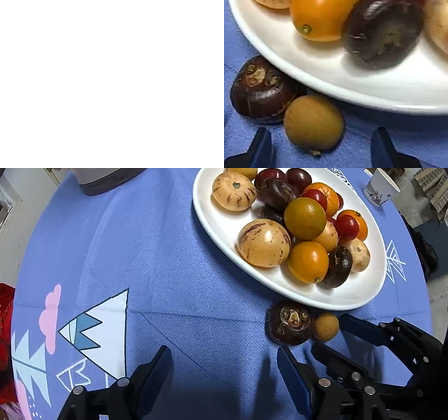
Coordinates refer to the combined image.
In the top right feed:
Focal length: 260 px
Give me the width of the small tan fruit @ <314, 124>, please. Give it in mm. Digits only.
30
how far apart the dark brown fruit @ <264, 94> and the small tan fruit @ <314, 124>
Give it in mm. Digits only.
31
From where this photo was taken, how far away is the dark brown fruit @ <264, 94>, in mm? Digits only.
128
